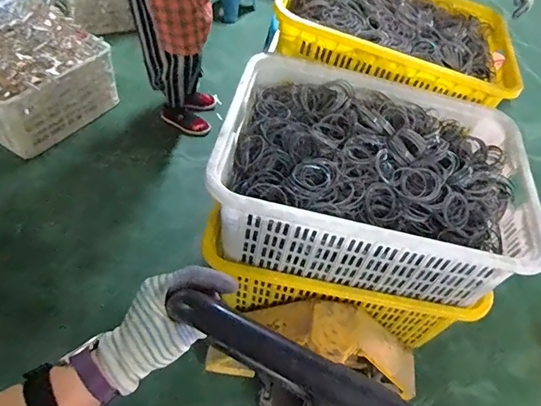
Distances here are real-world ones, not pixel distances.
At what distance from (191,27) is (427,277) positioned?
50.74 inches

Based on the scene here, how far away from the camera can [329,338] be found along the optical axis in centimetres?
111.6

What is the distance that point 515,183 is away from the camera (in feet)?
3.667

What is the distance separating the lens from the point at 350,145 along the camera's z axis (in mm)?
1117

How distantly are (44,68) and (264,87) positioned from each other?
1.117 metres

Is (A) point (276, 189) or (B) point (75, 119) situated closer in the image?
(A) point (276, 189)

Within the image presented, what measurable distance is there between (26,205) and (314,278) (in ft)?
4.331

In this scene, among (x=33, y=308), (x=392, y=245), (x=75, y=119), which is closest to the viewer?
(x=392, y=245)

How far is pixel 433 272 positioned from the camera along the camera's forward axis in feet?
3.401

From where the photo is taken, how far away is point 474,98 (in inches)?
50.67

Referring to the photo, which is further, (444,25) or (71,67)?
(71,67)

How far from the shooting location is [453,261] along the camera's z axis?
986mm

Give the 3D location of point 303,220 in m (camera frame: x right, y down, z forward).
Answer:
(0.075, 0.038, 0.971)

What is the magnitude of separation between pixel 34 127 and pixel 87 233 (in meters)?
0.533

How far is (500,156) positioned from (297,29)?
0.685 metres

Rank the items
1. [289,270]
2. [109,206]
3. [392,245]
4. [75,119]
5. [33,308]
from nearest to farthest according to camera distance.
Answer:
[392,245]
[289,270]
[33,308]
[109,206]
[75,119]

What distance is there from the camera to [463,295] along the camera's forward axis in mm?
1101

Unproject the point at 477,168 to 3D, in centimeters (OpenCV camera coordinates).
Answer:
(55.7, -9.4, 114.6)

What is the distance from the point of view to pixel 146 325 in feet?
1.410

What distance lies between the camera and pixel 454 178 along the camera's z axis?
1101 mm

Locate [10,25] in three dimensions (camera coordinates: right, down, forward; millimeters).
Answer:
(-973, -674, 1794)

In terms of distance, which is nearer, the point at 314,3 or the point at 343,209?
the point at 343,209

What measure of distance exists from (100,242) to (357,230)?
1166mm
